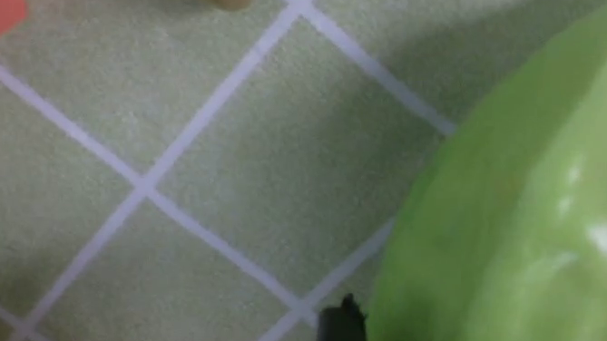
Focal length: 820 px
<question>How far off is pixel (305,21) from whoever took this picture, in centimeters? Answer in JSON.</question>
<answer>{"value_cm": 14.0}</answer>
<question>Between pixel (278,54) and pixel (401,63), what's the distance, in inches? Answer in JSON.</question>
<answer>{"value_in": 0.8}</answer>
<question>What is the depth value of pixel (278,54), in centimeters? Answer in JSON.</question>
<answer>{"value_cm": 14.4}</answer>
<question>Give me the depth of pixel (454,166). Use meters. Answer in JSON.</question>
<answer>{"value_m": 0.121}</answer>
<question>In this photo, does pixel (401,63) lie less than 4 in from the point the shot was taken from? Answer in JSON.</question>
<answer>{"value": false}</answer>
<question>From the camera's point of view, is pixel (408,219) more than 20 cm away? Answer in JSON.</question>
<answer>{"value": false}</answer>
